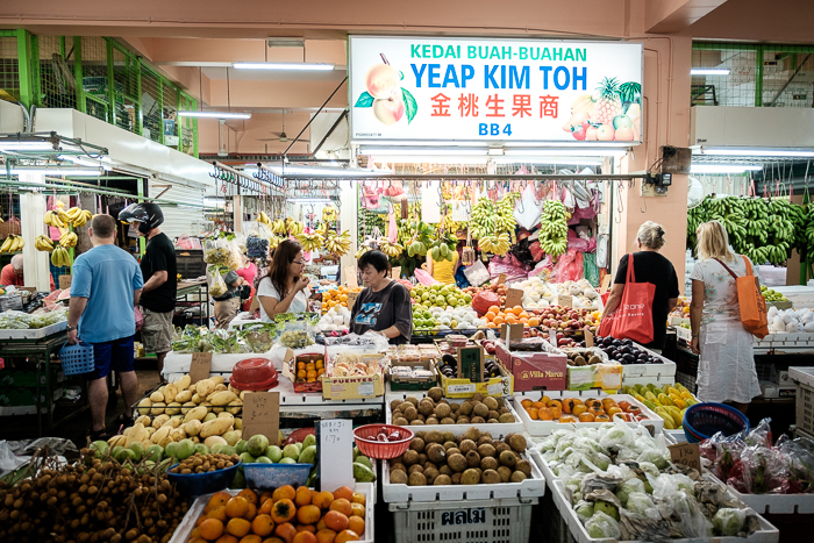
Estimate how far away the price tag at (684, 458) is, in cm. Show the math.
Opposite edges: (670, 458), (699, 458)
Physical size: about 14.1 cm
Size in the image = 699 - 670 = 29 px
Focal length: about 520 px
Distance from the camera = focal length * physical size / size in the image = 520 * 14.1 / 29 = 252.8 cm
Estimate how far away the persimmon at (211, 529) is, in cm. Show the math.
Opposite edges: (198, 527), (223, 527)
Physical size: about 10.5 cm
Size in the image = 223 - 198 = 25 px
Distance from the camera = focal length * physical size / size in the image = 520 * 10.5 / 25 = 218.4 cm
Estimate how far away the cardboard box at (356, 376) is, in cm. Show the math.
Opposite edges: (321, 377), (384, 377)
Physical size: about 38.6 cm
Size in the image = 384 - 321 = 63 px
Distance from the camera = focal length * physical size / size in the image = 520 * 38.6 / 63 = 318.6 cm
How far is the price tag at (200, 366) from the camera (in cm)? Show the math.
Opposite edges: (198, 352), (194, 383)
Physical size: about 20.5 cm
Size in the image = sqrt((198 - 194)^2 + (383 - 352)^2) = 31 px
Distance from the camera = focal length * physical size / size in the image = 520 * 20.5 / 31 = 343.9 cm
